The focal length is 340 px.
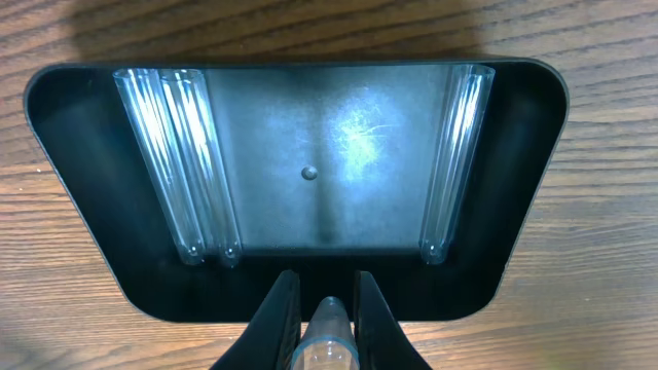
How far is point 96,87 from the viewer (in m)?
0.135

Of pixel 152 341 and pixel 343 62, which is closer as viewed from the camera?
pixel 343 62

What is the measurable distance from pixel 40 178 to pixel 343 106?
0.166 meters

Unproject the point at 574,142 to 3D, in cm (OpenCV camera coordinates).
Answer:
(12.4, -2.3, 16.8)

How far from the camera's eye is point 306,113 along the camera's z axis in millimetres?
157

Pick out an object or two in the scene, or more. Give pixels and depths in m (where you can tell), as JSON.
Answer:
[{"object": "test tube", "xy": [329, 344]}, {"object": "black tray", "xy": [514, 231], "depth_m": 0.147}]

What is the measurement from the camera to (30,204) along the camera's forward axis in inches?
7.39

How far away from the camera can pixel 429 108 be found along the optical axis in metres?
0.155

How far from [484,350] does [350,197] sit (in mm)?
190

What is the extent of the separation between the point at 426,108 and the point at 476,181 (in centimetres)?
4.7

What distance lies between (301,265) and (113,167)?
10.8cm

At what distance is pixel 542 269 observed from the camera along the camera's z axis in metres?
0.217

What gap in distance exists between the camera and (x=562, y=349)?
267 millimetres

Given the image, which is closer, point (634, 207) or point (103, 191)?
point (103, 191)

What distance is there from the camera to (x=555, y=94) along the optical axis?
0.115 m

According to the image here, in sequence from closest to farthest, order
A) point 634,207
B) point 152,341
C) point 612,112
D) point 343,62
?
point 343,62, point 612,112, point 634,207, point 152,341

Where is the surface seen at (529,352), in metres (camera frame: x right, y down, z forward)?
(0.163, 0.132, 0.269)

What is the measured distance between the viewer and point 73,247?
20.5cm
